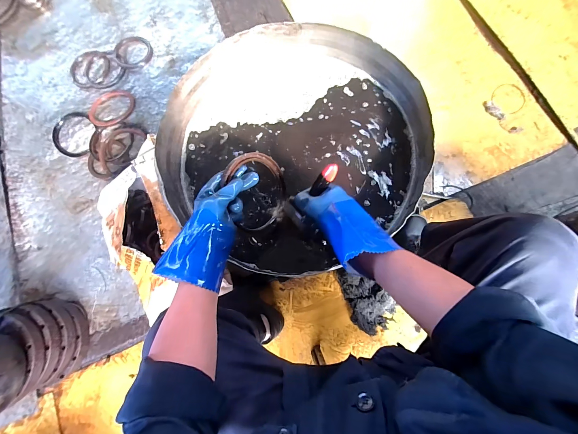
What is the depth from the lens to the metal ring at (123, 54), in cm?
96.9
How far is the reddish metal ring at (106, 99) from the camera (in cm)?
91.3
